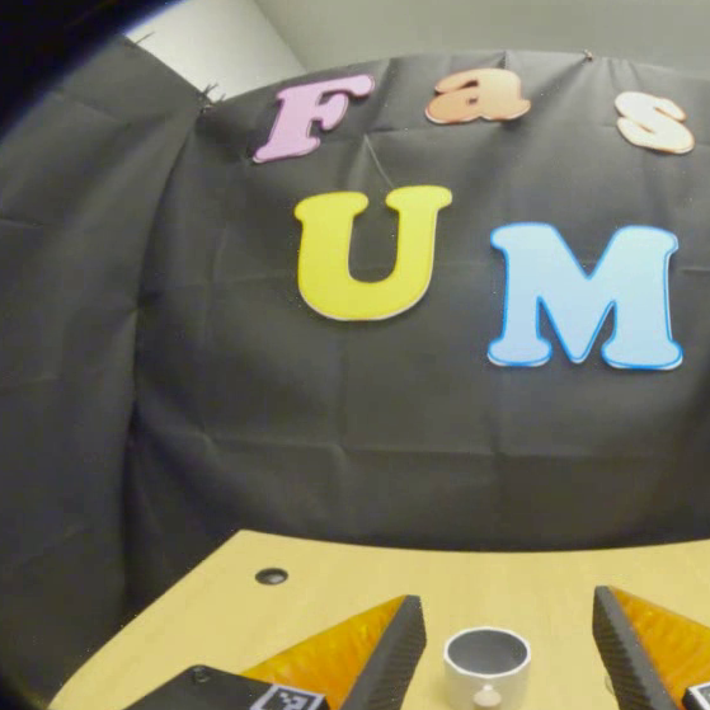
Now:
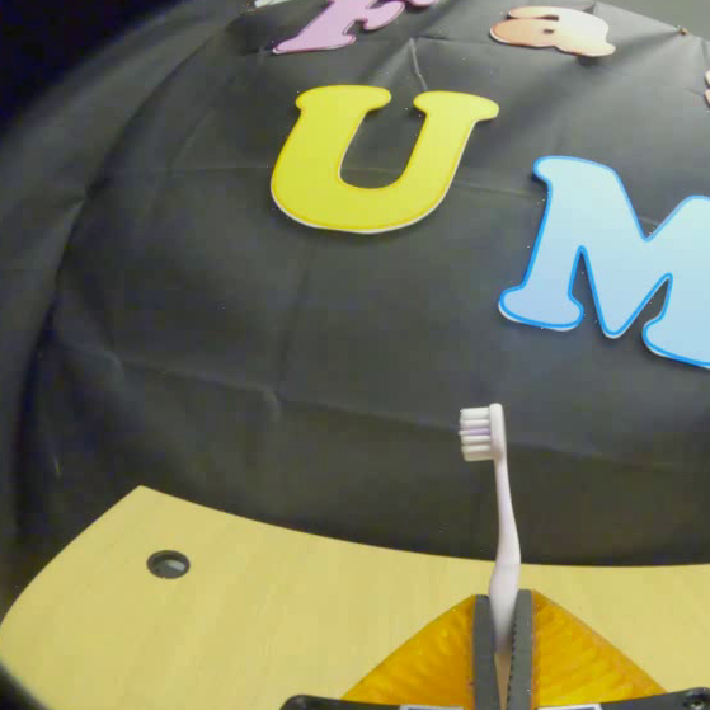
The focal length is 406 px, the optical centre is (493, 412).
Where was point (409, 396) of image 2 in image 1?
[439, 434]
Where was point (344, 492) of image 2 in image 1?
[403, 511]
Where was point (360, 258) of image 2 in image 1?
[380, 337]
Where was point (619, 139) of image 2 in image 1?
[551, 192]
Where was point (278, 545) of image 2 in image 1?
[355, 554]
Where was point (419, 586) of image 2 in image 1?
[460, 575]
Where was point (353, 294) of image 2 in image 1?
[381, 365]
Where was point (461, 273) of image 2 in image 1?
[456, 336]
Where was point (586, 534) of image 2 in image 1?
[601, 523]
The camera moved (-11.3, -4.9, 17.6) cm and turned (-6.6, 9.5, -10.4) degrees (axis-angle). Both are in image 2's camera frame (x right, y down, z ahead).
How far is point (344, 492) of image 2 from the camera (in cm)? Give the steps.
Match in image 1: (403, 511)
Lens distortion: too large to triangulate
Depth ≈ 58.9 cm
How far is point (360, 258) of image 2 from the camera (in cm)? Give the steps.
Match in image 1: (380, 337)
Lens distortion: too large to triangulate
Depth ≈ 51.0 cm
